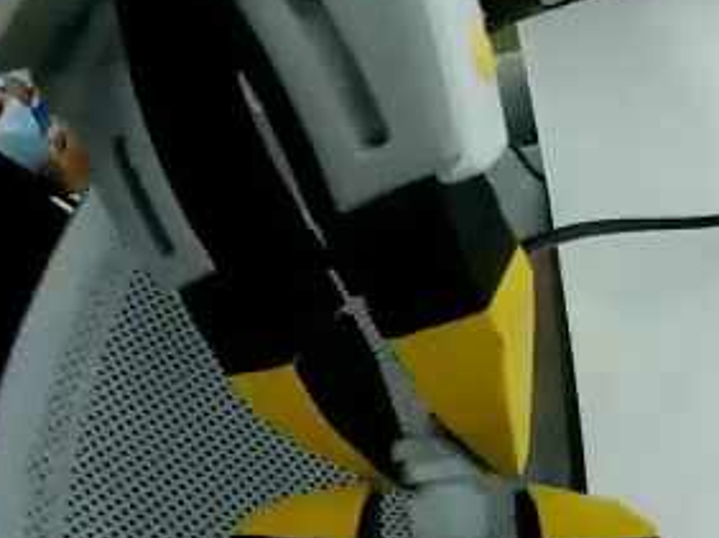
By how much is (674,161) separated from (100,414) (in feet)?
1.140

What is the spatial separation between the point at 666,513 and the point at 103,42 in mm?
275

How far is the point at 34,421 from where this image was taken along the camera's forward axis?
0.526ft

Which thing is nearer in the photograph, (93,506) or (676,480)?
(93,506)

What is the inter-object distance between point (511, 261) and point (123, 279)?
172 mm

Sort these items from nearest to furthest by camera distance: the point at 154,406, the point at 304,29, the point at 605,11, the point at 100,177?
the point at 304,29 < the point at 100,177 < the point at 154,406 < the point at 605,11

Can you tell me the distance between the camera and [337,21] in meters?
0.070

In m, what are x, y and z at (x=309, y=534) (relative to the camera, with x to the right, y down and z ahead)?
(-0.011, 0.048, 0.089)

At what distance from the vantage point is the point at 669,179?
0.298 metres

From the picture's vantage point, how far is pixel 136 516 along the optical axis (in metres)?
0.174

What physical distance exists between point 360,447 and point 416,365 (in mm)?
34

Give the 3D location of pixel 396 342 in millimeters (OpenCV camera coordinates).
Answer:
(6, 12, 90)

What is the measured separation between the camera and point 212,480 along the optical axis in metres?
0.204

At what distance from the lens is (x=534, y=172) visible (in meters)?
0.365

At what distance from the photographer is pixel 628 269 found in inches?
11.20

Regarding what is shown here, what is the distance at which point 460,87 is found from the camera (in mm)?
70

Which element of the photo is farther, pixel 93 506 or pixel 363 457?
pixel 93 506

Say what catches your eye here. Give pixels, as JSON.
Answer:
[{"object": "cable gland", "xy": [439, 516]}]
